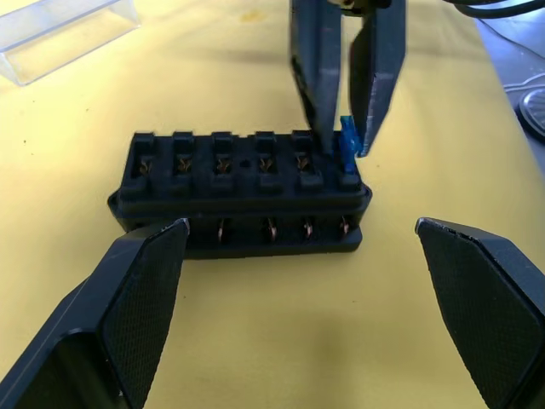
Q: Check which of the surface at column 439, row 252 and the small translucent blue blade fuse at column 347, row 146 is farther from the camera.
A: small translucent blue blade fuse at column 347, row 146
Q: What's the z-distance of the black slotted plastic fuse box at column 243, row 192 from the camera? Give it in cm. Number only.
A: 12.5
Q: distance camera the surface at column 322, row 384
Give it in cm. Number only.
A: 11.1
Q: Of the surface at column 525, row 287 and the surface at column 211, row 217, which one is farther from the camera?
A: surface at column 211, row 217
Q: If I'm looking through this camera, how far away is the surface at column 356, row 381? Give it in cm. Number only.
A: 11.1
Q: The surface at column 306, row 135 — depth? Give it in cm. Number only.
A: 13.8
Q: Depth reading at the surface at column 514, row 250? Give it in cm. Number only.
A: 7.2
